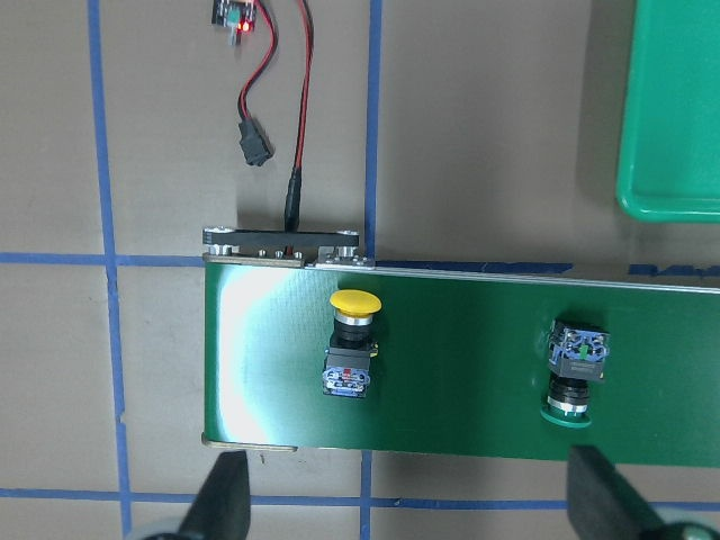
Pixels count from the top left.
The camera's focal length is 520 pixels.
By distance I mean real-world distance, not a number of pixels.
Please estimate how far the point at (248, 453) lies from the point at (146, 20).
Around 405 mm.
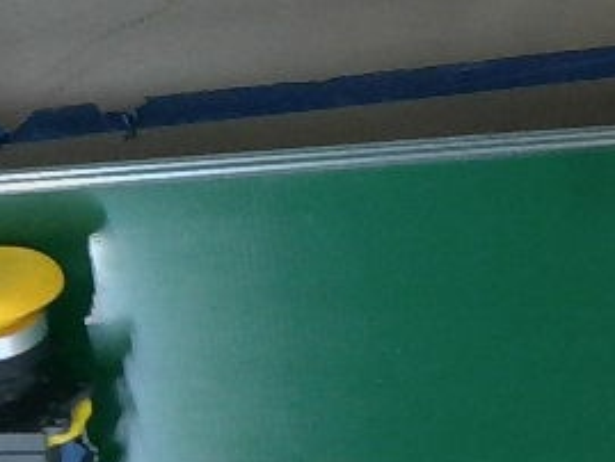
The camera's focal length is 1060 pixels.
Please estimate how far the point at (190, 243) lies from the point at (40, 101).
Around 95 mm.
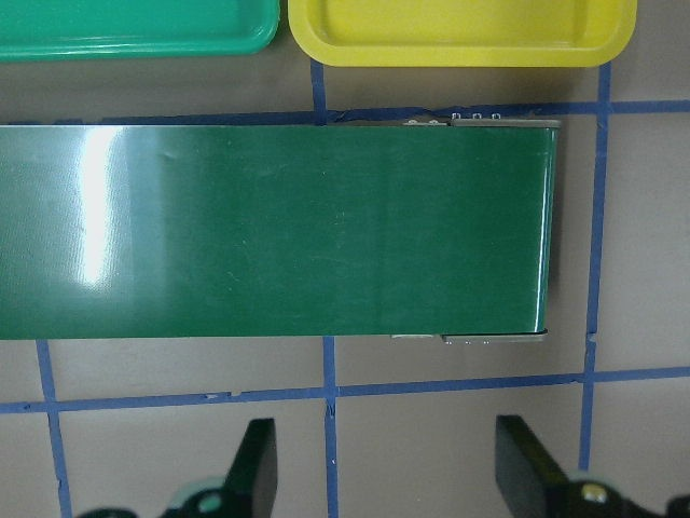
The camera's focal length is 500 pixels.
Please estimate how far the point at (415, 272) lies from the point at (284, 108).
Around 171 mm.
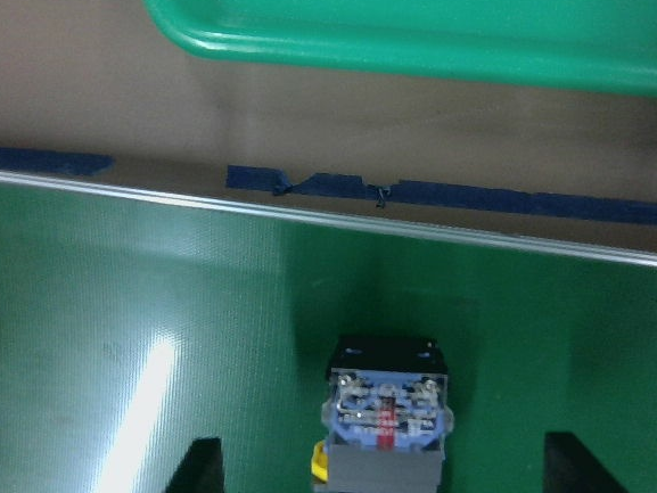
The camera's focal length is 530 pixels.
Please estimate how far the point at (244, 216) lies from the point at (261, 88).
Around 83 mm.
